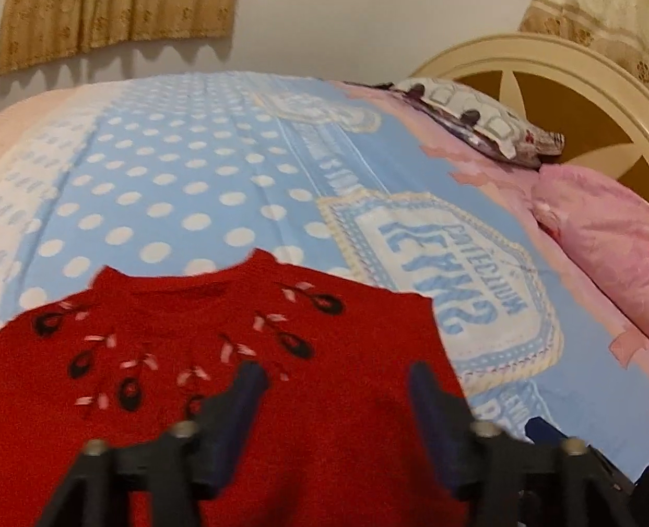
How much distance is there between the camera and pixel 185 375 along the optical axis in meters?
0.202

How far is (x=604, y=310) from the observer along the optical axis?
0.386 metres

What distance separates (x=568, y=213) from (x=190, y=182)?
656 millimetres

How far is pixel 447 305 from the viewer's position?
0.320m

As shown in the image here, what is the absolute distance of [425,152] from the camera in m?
0.666

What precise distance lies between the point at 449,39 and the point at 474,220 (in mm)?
1353

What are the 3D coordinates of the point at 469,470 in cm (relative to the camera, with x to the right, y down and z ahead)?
(3.7, 5.2, 6.2)

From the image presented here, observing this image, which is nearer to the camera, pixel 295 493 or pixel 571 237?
pixel 295 493

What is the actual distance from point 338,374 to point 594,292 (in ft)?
1.713

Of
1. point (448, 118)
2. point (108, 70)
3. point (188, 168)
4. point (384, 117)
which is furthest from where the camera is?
point (108, 70)

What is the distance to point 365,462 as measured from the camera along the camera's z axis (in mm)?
177

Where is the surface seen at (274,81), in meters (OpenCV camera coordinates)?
(-0.171, -0.625, 0.953)

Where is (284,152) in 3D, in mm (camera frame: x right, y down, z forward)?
(-65, -182, 495)

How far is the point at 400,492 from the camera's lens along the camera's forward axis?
0.536 ft

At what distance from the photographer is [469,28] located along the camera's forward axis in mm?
1091

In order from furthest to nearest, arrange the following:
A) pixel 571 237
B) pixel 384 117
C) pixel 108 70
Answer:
pixel 108 70 > pixel 384 117 > pixel 571 237

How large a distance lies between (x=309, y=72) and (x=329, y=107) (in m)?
1.346

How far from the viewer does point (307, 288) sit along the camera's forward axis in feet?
0.911

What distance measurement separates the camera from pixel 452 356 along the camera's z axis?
0.271m

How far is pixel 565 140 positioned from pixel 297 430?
3.912 ft

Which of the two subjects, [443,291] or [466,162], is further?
[466,162]

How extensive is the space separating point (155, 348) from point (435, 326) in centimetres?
23.6

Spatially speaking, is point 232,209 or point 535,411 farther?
point 232,209
